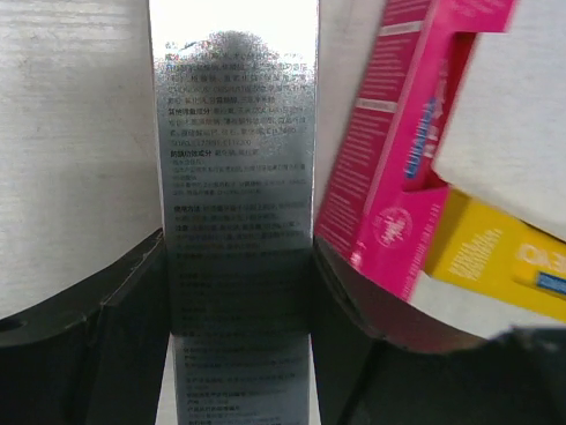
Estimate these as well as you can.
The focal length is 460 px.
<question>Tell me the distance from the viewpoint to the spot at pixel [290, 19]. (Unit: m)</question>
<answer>0.114 m</answer>
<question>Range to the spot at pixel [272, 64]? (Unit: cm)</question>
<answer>11.7 cm</answer>
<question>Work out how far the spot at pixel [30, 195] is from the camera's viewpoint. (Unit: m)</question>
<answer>0.161 m</answer>
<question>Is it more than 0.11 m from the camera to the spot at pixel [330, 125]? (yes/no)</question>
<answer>yes</answer>
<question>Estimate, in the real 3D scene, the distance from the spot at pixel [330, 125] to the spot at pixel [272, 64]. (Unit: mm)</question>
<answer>82 mm</answer>
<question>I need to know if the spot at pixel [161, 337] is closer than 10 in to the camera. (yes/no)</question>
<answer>yes</answer>
